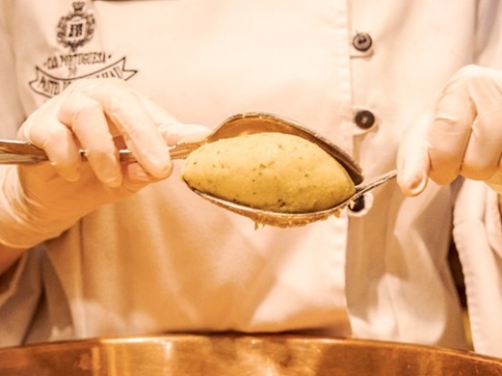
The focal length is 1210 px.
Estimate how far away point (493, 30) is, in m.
0.73
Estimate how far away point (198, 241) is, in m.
0.69
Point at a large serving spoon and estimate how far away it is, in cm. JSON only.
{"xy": [35, 155], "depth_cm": 62.7}
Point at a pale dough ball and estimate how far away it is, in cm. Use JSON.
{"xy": [269, 173], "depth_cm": 60.5}
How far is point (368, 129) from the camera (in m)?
0.69
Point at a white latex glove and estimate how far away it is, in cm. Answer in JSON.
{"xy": [72, 177], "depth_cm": 63.9}
